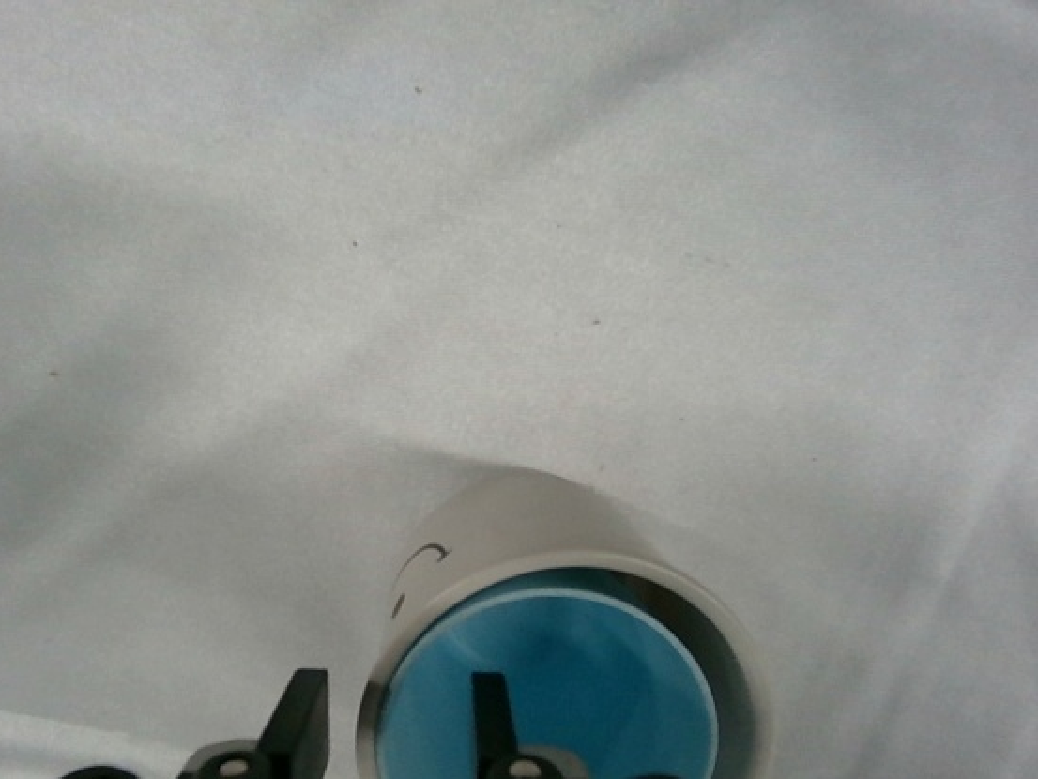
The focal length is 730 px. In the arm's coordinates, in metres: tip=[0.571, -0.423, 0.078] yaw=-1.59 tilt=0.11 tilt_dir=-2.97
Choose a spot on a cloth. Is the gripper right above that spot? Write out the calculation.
Cloth: at (214, 282)
Going straight down, the gripper lands at: (397, 733)
Error right in the picture: about -0.054 m
Error up in the picture: about 0.103 m
Picture right, in the arm's axes = (cos(yaw), sin(yaw)) = (cos(-1.59), sin(-1.59)) = (-0.019, -1.000)
Picture up, in the arm's axes = (-sin(yaw), cos(yaw)) = (1.000, -0.019)
Move = error right * picture right + error up * picture up = -0.054 * (-0.019, -1.000) + 0.103 * (1.000, -0.019) = (0.104, 0.052) m
Goal = tip + move = (0.571, -0.423) + (0.104, 0.052) = (0.675, -0.371) m
Length of the move = sqrt(0.104^2 + 0.052^2) = 0.116 m
Lined up (within 0.02 m)? 0.116 >= 0.02, so no
